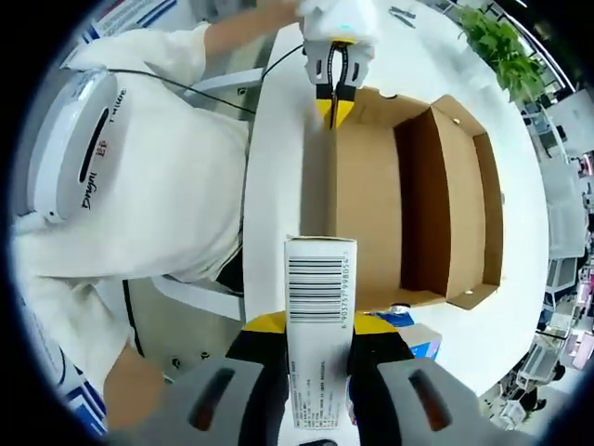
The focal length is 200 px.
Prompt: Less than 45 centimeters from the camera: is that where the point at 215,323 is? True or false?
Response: False

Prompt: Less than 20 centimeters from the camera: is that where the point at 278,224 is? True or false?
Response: False

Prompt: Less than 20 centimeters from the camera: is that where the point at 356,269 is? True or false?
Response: False

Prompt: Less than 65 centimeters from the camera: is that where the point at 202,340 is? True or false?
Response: False

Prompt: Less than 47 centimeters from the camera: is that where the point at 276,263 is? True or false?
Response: True

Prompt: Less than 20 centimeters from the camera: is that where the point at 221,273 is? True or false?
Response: False

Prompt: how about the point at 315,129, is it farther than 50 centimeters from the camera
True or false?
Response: False

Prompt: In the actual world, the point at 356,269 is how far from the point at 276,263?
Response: 11.8 centimeters

